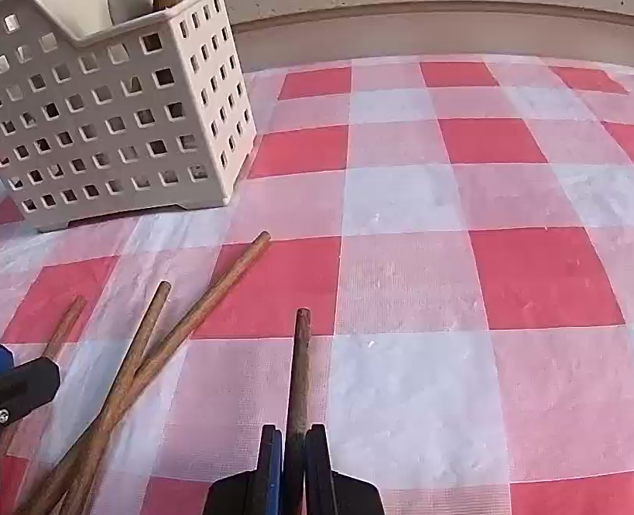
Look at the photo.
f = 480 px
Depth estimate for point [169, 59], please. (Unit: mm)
around 192 mm
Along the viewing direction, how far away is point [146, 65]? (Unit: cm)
around 19.4 cm
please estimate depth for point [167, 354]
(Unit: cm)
around 17.2 cm
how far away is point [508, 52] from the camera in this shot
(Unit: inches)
around 14.8 in
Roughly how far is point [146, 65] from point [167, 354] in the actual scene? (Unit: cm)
around 12.8 cm
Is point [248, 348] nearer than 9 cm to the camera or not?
no
